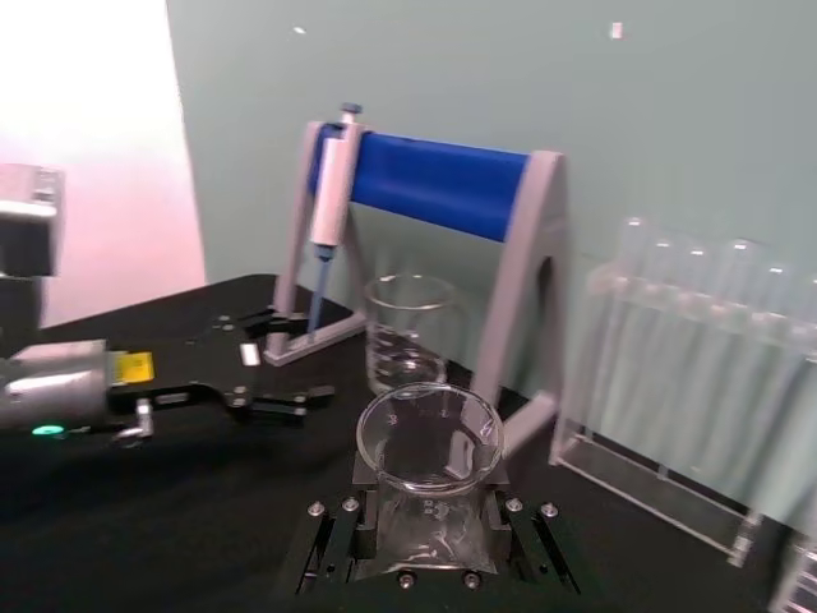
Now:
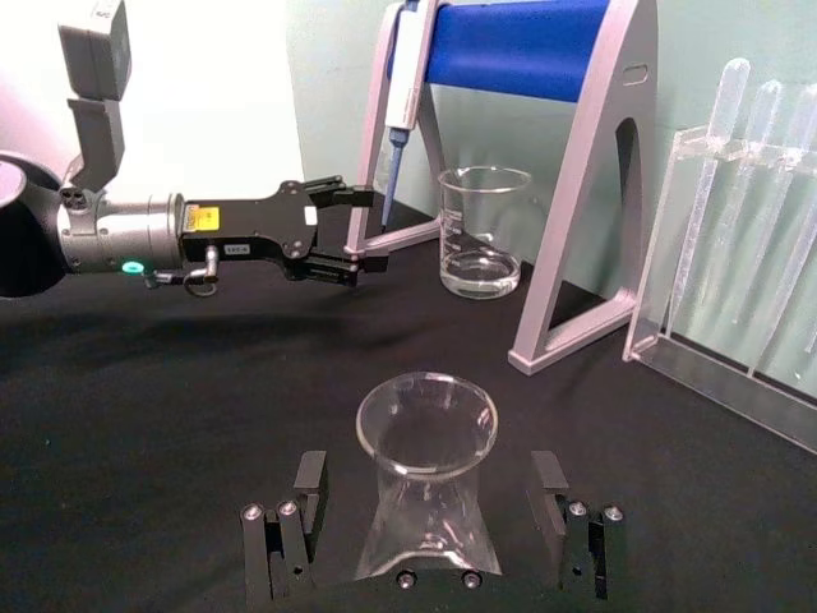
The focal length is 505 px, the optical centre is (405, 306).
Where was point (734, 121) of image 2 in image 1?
[636, 267]
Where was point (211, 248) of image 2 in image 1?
[143, 401]
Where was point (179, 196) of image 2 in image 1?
[104, 346]
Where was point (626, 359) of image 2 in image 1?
[554, 464]
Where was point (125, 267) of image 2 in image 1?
[38, 430]
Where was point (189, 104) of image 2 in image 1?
[77, 188]
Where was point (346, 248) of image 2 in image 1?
[267, 353]
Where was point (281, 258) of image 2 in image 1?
[222, 405]
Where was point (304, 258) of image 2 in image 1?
[249, 405]
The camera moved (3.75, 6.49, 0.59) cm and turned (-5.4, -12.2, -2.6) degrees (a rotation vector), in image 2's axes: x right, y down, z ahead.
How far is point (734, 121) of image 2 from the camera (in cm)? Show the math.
Match in image 1: (636, 267)
Lens distortion: small
Corrected for the turn = (636, 267) rotated by (5.4, 12.2, 2.6) degrees = (790, 225)
Parallax in y = 225 - 121 = 104 px
Pixels from centre = 225 - 306 = -81 px
Depth = (focal length · move down - pixels from centre · move ahead) / parallax = (505 · 6.49 - (-81) · 0.59) / 104 = (3277.45 - (-47.79)) / 104 = 3325.24 / 104 = 32.0 cm
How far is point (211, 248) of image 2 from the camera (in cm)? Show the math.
Match in image 1: (143, 401)
Lens distortion: small
Corrected for the turn = (143, 401) rotated by (5.4, 12.2, 2.6) degrees = (267, 338)
Parallax in y = 338 - 248 = 90 px
Pixels from centre = 338 - 306 = 32 px
Depth = (focal length · move down - pixels from centre · move ahead) / parallax = (505 · 6.49 - 32 · 0.59) / 90 = (3277.45 - 18.88) / 90 = 3258.57 / 90 = 36.2 cm
